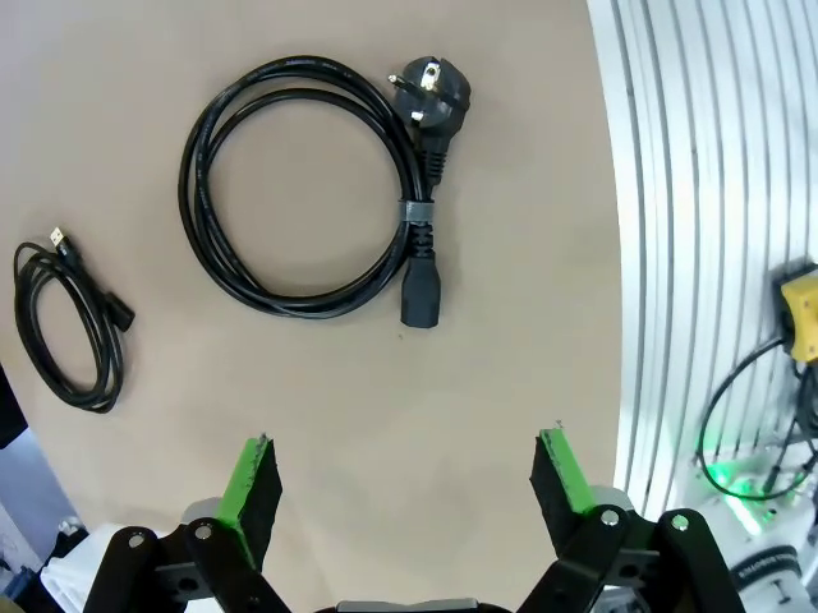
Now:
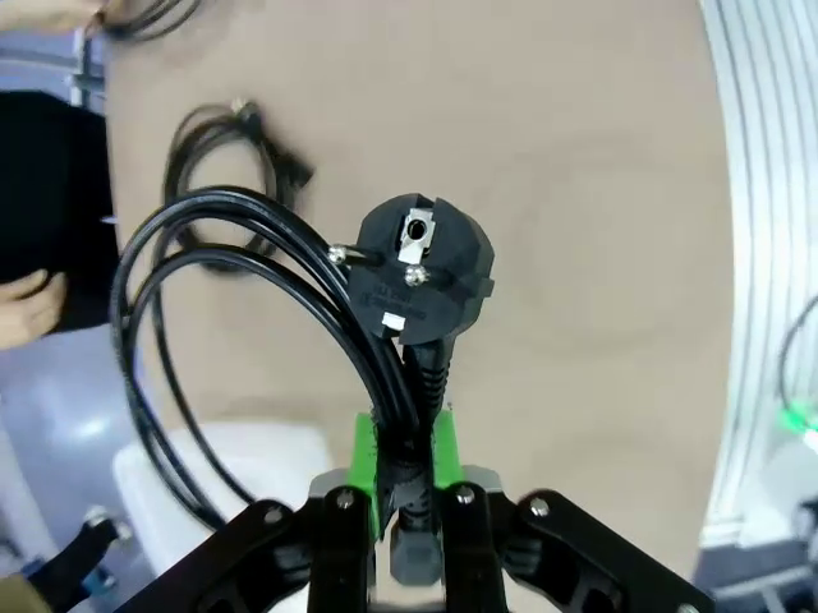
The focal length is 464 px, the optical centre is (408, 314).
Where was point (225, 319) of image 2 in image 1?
[98, 439]
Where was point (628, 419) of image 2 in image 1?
[493, 542]
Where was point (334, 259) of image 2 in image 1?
moved
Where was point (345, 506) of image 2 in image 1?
on the gripper
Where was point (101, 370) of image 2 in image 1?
hidden
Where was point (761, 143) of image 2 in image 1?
[690, 192]
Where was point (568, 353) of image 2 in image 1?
[419, 490]
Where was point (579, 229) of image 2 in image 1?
[417, 376]
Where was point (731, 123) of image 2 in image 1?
[652, 170]
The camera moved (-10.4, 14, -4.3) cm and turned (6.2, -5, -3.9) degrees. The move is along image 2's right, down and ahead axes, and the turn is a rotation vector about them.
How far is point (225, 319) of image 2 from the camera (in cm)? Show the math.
In image 1: (98, 439)
Lens distortion: too large to triangulate
Estimated depth ≈ 43.1 cm
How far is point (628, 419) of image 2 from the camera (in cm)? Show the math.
In image 1: (493, 542)
Lens distortion: too large to triangulate
Estimated depth ≈ 36.3 cm
